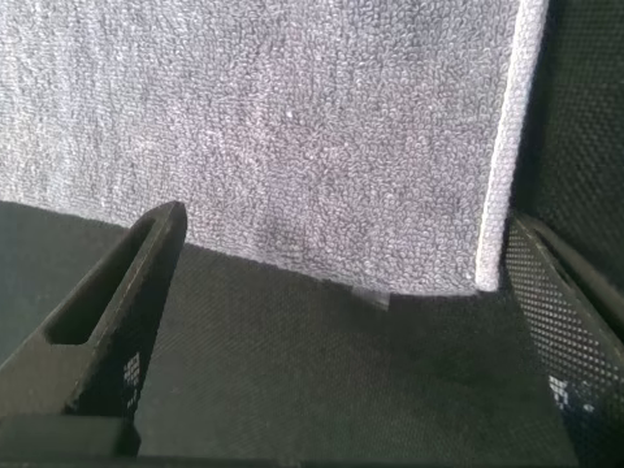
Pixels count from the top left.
the spot at column 89, row 70 camera range (inches) ... 7
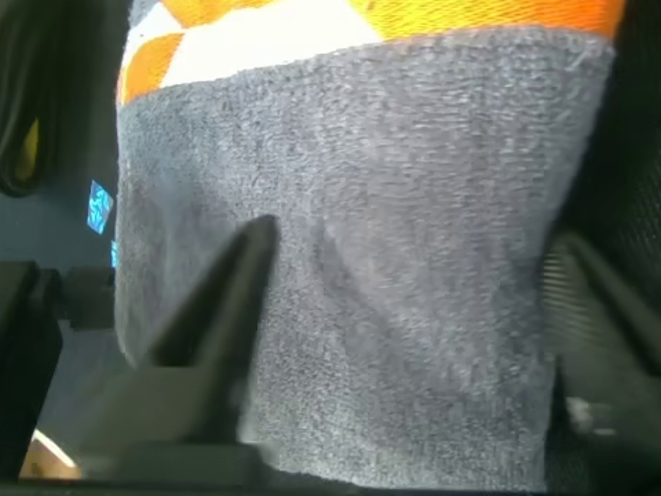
the spot at column 124, row 40 camera range (inches) ... 9
